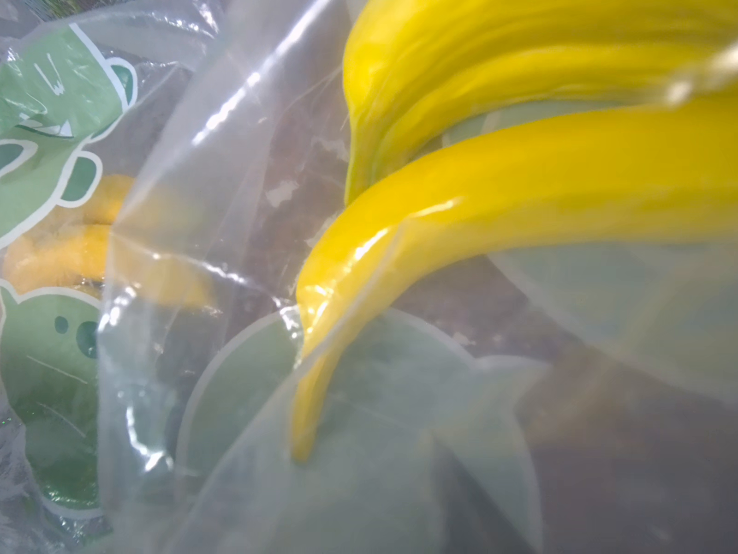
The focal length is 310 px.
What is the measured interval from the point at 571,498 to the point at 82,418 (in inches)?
7.90

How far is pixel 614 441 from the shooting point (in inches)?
3.88

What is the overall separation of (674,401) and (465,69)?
10.7 centimetres

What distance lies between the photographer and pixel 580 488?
97 mm

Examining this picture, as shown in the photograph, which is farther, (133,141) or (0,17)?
(0,17)

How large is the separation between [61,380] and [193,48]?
165 mm

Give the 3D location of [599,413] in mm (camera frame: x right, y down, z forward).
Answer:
(69, 39, 101)

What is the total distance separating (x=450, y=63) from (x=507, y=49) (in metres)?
0.01

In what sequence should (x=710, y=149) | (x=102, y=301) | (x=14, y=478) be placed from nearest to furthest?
(x=710, y=149) → (x=102, y=301) → (x=14, y=478)

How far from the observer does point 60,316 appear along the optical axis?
0.444ft

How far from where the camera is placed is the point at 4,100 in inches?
7.54

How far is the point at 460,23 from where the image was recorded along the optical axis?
0.09m

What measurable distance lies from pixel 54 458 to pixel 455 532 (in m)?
0.20

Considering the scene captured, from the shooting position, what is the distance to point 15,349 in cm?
14.4

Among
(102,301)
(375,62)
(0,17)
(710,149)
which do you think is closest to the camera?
(710,149)

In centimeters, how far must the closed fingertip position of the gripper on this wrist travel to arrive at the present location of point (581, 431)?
7.4

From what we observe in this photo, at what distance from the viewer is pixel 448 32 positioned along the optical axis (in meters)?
0.09

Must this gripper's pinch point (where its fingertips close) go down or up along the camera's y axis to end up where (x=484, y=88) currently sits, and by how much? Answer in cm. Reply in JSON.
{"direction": "up", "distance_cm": 10.3}

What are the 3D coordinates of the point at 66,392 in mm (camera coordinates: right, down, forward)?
(-148, 52, 137)

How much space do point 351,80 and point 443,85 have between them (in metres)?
0.03

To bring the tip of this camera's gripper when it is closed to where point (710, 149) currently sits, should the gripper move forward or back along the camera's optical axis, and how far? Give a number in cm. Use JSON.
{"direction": "back", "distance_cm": 2.0}

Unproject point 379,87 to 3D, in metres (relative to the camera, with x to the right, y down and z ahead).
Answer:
(0.003, -0.054, 0.097)

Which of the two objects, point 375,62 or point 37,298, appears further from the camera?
point 37,298

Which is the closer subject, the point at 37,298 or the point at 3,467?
the point at 37,298

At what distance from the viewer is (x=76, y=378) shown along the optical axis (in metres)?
0.13

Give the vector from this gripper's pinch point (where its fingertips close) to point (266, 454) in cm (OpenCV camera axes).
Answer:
(-3.0, 1.0, 1.9)

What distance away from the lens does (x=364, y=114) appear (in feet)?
0.33
